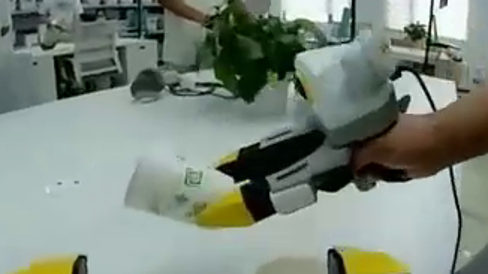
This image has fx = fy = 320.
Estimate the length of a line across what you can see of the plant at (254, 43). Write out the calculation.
Real span: about 24.5 cm
Opposite edges: (219, 79), (279, 19)
Apparent span = sqrt((279 - 219)^2 + (79 - 19)^2) = 85 px
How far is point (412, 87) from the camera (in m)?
1.27
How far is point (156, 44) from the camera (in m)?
3.49
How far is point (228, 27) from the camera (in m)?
0.84
